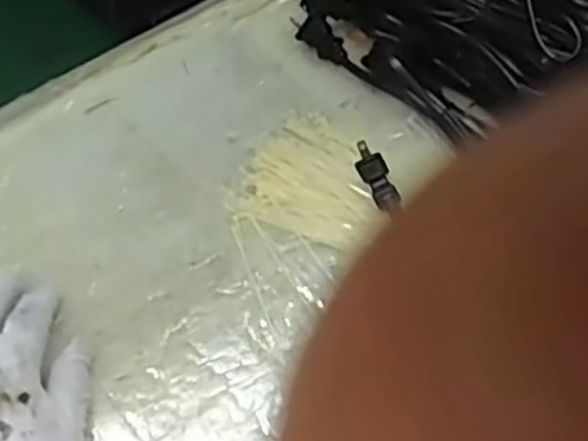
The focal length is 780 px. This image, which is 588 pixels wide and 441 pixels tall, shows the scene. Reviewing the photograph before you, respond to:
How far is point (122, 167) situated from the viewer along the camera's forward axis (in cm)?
52.2

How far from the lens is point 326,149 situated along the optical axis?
20.56 inches

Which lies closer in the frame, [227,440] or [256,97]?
[227,440]

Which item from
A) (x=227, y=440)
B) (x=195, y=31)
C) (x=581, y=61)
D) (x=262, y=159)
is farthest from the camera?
(x=195, y=31)

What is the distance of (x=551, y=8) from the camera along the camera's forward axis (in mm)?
463

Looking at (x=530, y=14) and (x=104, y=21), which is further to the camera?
(x=104, y=21)

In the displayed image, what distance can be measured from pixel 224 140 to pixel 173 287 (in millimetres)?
117

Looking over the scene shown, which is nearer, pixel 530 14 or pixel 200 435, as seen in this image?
pixel 200 435

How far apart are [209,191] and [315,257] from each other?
0.09 meters

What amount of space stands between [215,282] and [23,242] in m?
0.12

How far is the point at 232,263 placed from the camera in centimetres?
48.1

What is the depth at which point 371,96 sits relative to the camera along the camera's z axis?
0.55 m

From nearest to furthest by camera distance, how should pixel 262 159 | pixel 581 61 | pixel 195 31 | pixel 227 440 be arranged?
pixel 227 440 < pixel 581 61 < pixel 262 159 < pixel 195 31

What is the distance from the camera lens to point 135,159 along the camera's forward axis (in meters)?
0.53

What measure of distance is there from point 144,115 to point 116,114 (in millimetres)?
19

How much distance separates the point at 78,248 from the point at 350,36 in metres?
0.25

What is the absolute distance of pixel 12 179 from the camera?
1.685ft

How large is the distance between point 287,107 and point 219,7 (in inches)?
4.31

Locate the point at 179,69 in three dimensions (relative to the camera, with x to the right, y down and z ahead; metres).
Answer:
(-0.082, -0.108, 0.566)

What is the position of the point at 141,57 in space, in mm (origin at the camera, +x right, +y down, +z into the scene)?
(-110, -118, 573)

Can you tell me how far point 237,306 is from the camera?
465mm

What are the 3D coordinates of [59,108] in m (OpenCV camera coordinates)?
(-0.161, -0.077, 0.547)

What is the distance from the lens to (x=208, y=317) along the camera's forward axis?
462 mm
